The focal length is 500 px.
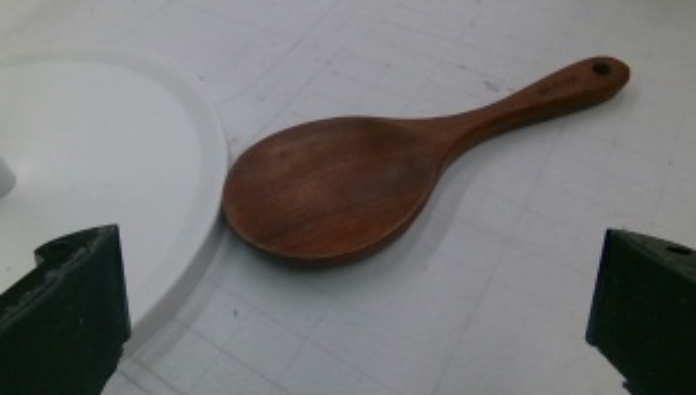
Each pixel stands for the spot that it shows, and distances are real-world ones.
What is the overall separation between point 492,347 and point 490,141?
10.5cm

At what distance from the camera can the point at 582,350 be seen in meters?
0.178

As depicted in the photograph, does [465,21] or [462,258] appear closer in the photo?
[462,258]

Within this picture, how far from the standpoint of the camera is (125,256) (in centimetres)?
18.3

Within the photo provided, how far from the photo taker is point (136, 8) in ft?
1.039

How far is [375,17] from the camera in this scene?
0.312 meters

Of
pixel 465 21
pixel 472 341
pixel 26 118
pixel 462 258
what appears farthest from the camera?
pixel 465 21

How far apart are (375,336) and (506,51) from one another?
0.191m

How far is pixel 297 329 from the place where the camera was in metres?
0.178

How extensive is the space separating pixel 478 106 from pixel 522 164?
0.042 m

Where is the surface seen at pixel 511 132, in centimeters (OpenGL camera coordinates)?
(7.8, 3.1, -24.8)

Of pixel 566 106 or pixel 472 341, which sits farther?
pixel 566 106

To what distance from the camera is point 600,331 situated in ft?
0.313

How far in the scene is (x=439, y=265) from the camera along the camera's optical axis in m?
0.198

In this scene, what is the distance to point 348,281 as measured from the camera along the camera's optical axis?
0.192 m

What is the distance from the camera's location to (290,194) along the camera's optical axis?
20.7 centimetres

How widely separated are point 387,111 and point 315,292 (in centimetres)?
10.9

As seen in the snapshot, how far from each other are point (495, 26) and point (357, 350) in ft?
0.723

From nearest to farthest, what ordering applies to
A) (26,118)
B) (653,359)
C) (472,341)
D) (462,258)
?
(653,359)
(472,341)
(462,258)
(26,118)

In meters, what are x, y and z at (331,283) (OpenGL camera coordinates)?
(-0.007, -0.033, -0.191)

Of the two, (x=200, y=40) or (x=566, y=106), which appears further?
(x=200, y=40)

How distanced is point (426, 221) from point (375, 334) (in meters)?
0.056

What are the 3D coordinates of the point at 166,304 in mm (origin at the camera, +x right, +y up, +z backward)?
(-66, -39, -175)
